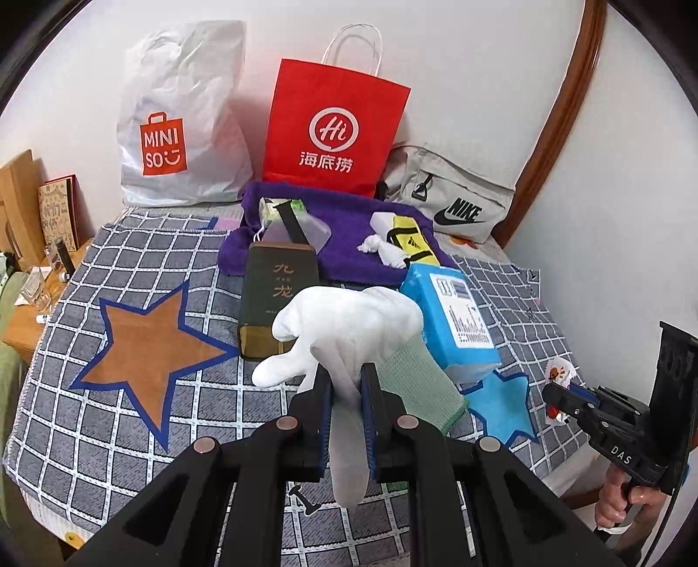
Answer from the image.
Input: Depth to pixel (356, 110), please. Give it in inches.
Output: 14.6 inches
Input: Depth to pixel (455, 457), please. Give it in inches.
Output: 2.6 inches
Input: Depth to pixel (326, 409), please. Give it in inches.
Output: 3.4 inches
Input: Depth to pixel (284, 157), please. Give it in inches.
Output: 16.7 inches
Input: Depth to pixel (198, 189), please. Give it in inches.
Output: 14.4 inches
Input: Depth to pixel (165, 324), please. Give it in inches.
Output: 9.8 inches
